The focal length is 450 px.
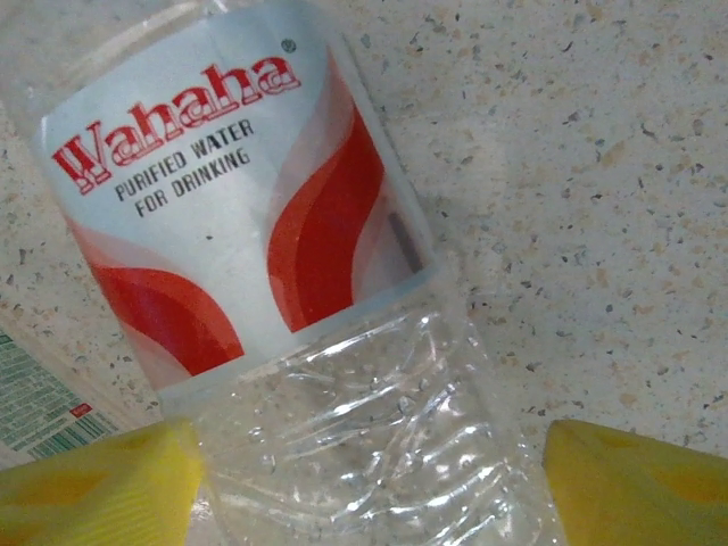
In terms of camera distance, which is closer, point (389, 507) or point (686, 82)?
point (686, 82)

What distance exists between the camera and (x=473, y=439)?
5.18 inches

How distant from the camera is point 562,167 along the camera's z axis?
0.395ft

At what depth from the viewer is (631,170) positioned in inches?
4.69

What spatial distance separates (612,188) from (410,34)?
0.07 metres

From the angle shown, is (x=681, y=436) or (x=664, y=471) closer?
(x=664, y=471)

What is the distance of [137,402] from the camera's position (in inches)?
5.38

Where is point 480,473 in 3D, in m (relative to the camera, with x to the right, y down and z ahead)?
(0.034, 0.059, 0.133)

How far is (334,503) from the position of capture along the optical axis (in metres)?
0.14

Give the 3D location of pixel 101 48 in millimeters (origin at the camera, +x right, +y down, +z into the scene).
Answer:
(-75, -65, 125)

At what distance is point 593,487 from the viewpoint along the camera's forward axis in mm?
75

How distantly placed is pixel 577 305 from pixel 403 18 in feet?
0.30

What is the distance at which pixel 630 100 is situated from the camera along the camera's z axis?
117mm

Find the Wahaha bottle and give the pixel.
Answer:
[284, 286]

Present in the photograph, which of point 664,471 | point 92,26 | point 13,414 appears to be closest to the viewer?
point 664,471

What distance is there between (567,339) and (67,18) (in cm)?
16.8

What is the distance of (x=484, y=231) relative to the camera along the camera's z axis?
0.12 m

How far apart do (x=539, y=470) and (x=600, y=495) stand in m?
0.06
